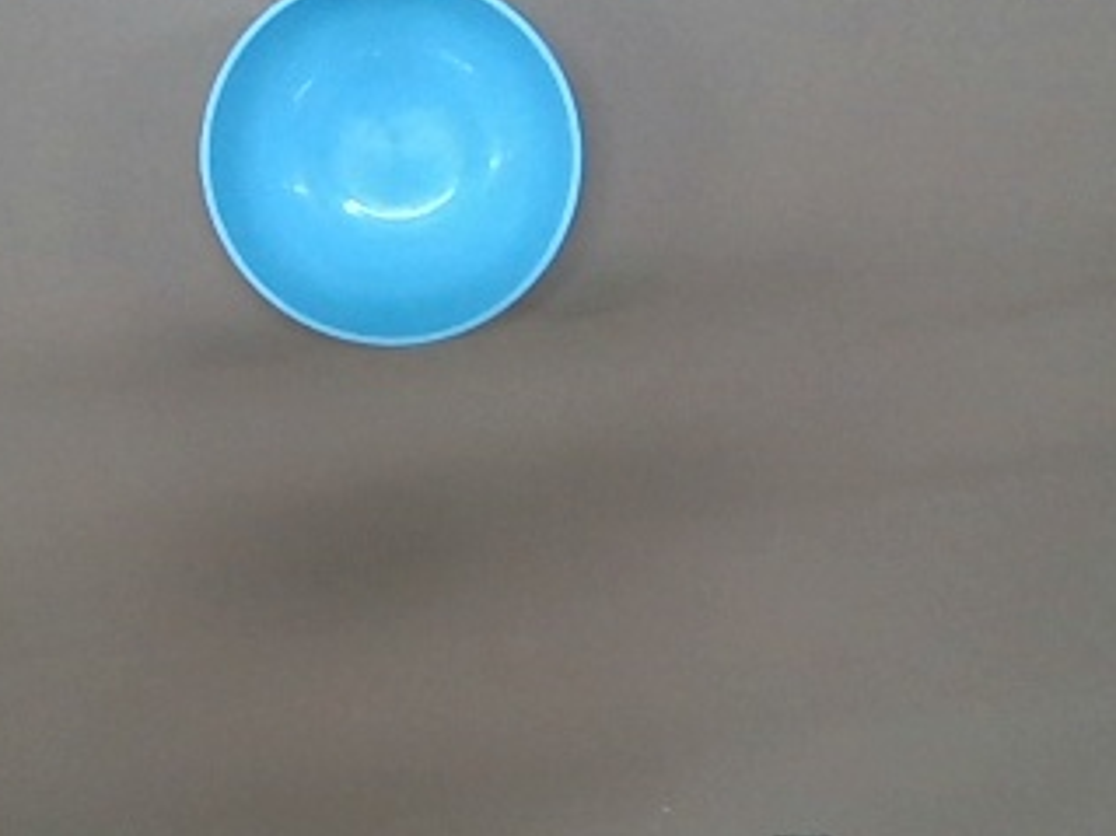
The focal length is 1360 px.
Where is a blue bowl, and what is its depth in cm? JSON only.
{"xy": [393, 138], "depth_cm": 51.2}
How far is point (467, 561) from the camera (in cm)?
57.2
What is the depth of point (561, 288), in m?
0.546
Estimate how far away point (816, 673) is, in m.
0.588
